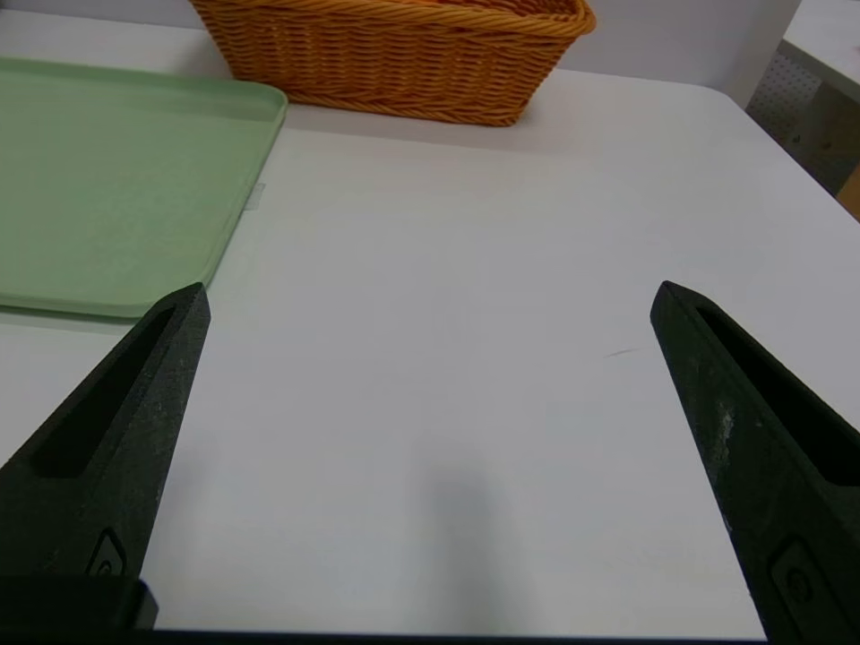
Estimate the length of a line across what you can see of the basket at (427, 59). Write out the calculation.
Actual size: about 23.9 cm
Edge pixels: (228, 62), (555, 62)
Size in pixels = 555 - 228 = 327 px
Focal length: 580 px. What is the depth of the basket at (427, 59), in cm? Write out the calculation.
Depth = focal length * actual size / size in pixels = 580 * 23.9 / 327 = 42.4 cm
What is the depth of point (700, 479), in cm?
22.3
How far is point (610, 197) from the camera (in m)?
0.386
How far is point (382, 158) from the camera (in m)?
0.397
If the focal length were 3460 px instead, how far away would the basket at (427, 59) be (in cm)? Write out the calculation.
Depth = focal length * actual size / size in pixels = 3460 * 23.9 / 327 = 252.9 cm
